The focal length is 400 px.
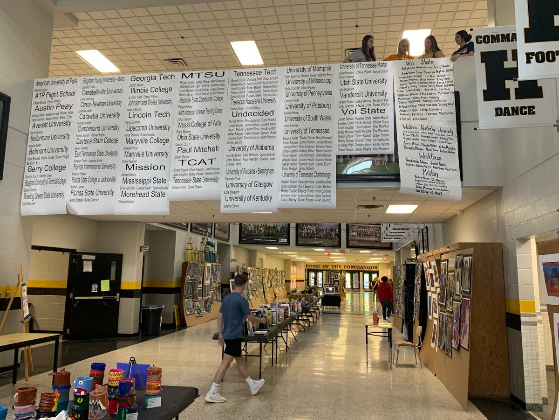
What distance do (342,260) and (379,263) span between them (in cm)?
695

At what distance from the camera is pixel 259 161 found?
480 cm

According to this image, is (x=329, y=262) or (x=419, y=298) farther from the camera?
(x=329, y=262)

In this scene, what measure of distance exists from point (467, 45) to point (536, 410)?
15.4 feet

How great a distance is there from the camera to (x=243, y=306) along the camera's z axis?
17.4 feet

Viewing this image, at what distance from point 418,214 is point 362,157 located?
2.99 m

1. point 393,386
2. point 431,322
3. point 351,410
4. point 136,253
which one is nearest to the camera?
point 351,410

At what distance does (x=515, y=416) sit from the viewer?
4.74 m

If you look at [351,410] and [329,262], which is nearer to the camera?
[351,410]

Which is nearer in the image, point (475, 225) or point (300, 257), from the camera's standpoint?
point (475, 225)

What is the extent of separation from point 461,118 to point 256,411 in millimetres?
4610

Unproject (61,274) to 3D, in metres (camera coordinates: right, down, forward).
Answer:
(-6.08, 1.80, 11.04)

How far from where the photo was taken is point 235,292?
5.43 metres

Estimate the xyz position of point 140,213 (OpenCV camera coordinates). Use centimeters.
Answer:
(-173, 4, 493)

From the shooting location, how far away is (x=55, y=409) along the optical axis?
218cm

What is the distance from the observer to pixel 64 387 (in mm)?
2324

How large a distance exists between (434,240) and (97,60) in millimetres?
9188

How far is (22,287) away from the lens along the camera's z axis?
5582 millimetres

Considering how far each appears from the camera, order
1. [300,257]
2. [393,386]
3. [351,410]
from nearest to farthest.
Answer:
[351,410], [393,386], [300,257]

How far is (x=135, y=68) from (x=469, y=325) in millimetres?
8923

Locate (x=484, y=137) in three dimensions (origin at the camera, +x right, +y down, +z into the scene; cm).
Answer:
(281, -99, 543)

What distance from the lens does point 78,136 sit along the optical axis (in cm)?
527

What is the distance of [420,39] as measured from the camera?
795 cm
